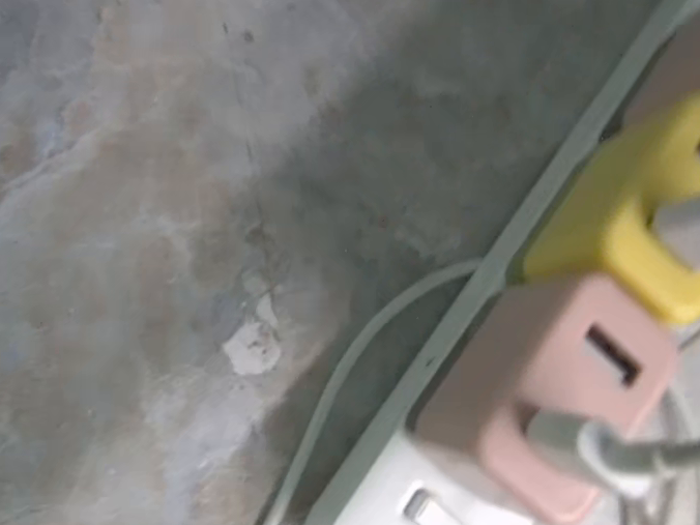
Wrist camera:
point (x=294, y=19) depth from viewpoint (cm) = 19.6
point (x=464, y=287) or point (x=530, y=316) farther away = point (x=464, y=287)
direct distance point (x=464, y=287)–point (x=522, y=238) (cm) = 2.1
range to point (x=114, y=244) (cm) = 17.9
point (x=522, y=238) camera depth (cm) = 19.8
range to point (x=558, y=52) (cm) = 21.2
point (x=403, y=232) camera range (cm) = 19.4
